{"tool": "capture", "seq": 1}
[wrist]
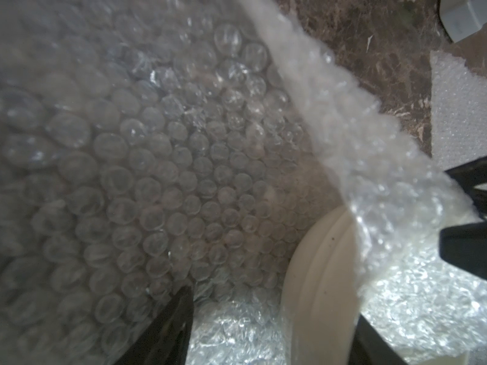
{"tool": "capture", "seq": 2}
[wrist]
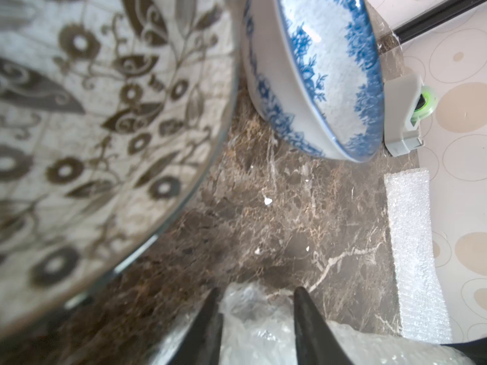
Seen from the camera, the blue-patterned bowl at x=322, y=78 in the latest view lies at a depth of 0.157 m.
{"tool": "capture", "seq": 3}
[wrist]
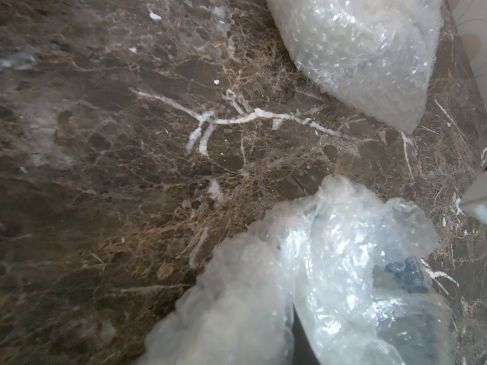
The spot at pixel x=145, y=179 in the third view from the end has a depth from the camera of 0.093 m.
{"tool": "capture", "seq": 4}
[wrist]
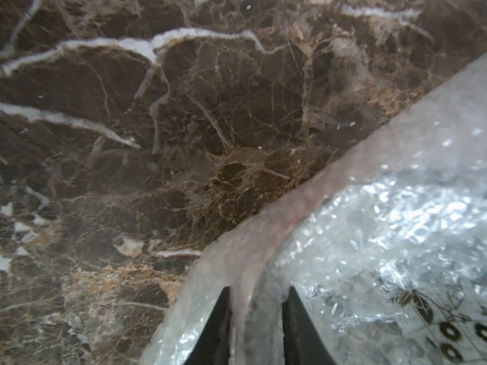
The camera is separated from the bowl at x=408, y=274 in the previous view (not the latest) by 0.113 m.
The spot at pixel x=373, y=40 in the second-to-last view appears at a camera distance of 0.130 m.
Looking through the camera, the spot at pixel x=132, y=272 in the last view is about 0.129 m away.
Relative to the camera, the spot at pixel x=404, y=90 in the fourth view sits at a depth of 0.118 m.
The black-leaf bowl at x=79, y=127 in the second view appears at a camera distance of 0.068 m.
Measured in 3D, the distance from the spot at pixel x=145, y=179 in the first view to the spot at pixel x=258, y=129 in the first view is 0.063 m.
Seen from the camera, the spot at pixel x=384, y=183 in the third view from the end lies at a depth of 0.293 m.
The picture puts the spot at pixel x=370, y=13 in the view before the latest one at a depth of 0.127 m.
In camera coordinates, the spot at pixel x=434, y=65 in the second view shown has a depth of 0.472 m.
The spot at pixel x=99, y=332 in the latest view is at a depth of 0.134 m.
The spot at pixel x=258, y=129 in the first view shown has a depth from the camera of 0.117 m.
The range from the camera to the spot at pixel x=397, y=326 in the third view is 0.105 m.
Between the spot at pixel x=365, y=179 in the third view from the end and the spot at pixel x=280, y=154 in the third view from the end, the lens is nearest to the spot at pixel x=280, y=154 in the third view from the end.
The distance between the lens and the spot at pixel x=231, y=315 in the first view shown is 0.111 m.
